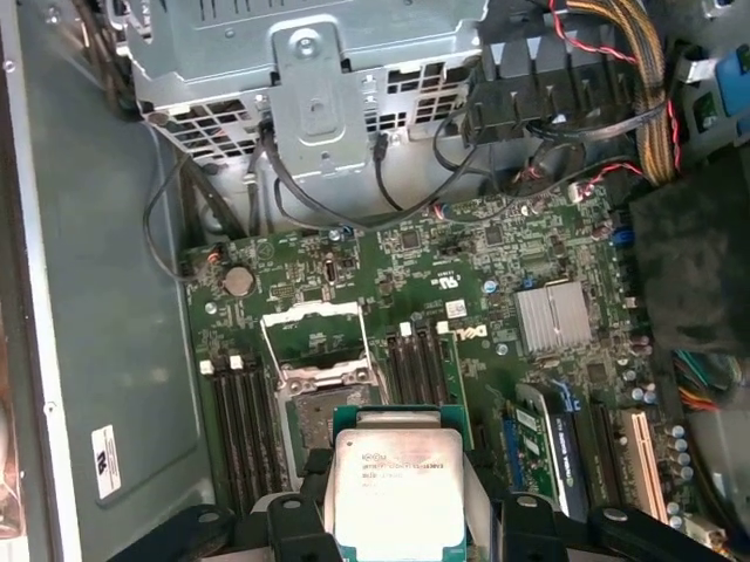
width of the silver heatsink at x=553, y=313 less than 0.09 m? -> Yep.
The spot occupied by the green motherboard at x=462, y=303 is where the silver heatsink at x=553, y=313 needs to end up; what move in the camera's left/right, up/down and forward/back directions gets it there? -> Left by 0.060 m / up by 0.006 m / forward by 0.010 m.
